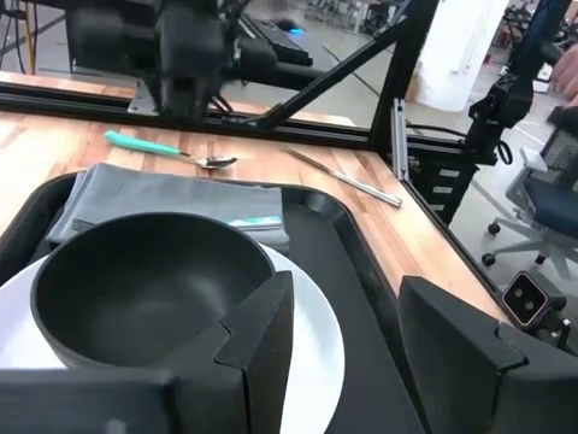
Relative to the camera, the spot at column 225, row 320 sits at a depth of 7.7 cm.
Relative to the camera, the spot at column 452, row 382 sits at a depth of 7.2 cm.
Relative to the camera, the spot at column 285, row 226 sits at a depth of 50.7 cm.
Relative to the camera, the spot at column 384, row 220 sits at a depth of 56.2 cm.
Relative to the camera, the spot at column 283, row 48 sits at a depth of 113.3 cm.
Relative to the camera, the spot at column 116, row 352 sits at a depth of 28.7 cm.
